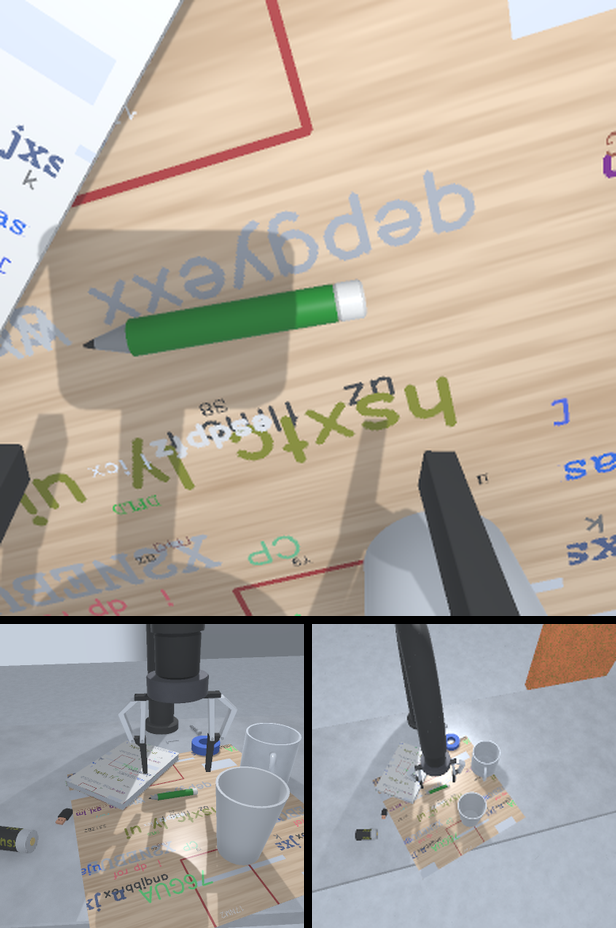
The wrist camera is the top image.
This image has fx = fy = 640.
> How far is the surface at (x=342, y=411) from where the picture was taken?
22.3 centimeters
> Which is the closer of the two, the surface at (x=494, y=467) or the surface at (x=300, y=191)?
The surface at (x=300, y=191)
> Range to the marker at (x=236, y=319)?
18.8 centimeters
